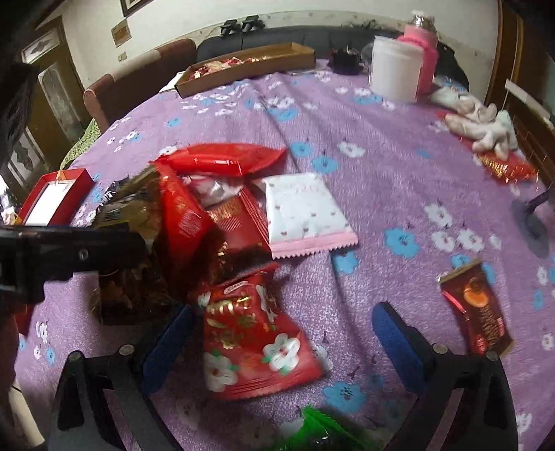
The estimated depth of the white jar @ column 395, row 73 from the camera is 23.1 cm.
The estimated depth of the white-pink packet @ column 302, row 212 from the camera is 13.5 cm.
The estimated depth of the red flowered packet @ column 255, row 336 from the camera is 9.6 cm.
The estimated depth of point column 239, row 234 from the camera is 12.7 cm.
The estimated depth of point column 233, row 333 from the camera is 9.7 cm.
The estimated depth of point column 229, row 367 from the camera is 9.0 cm.
